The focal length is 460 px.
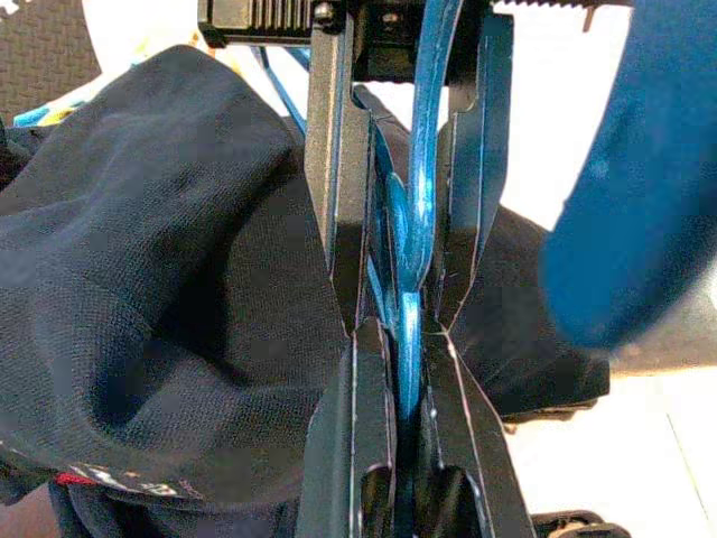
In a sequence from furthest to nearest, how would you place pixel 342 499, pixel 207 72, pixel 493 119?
pixel 207 72, pixel 493 119, pixel 342 499

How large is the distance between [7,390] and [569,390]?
0.272 meters

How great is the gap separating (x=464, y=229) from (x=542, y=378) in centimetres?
18.3

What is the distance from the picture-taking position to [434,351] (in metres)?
0.085

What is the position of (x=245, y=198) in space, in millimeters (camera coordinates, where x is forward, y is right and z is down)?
(187, -49, -27)

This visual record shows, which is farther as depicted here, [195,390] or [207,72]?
[207,72]

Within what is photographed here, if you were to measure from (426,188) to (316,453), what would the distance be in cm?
4.6

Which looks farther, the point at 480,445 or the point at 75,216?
the point at 75,216

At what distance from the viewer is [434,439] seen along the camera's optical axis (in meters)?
0.068

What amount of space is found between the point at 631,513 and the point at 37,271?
951 millimetres

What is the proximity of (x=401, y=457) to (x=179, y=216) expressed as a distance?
0.410 ft

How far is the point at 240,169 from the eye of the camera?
191 millimetres

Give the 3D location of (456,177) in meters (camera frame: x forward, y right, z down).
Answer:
(0.103, 0.021, -0.020)

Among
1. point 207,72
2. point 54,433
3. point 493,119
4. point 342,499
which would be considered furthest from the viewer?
point 207,72

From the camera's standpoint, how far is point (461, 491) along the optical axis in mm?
66

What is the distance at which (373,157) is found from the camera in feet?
0.333

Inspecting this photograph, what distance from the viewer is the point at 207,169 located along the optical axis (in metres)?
0.184

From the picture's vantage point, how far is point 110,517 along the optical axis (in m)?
0.224

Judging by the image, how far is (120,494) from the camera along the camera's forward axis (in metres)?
0.221

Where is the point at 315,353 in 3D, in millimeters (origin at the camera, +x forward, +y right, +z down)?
(167, -18, 32)

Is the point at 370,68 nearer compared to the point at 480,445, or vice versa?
the point at 480,445

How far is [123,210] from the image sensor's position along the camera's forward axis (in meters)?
0.158

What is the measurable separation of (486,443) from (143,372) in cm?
11.7
